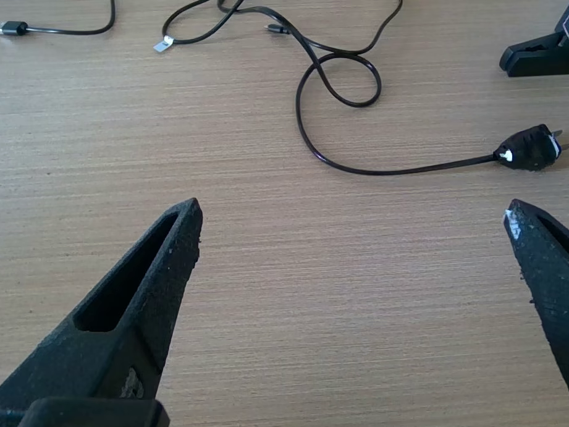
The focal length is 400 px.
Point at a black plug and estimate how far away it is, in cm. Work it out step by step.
Location: (528, 152)
Edges: (501, 164), (556, 138)
Apparent size = √((556 - 501)² + (164 - 138)²) = 61 px
Physical size ≈ 4.6 cm
Depth = focal length · physical size / apparent size = 400 · 4.6 / 61 = 30.2 cm
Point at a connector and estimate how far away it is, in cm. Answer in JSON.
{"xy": [12, 28], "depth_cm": 34.6}
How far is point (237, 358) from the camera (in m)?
0.238
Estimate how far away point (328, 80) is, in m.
0.318
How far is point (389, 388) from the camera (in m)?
0.231
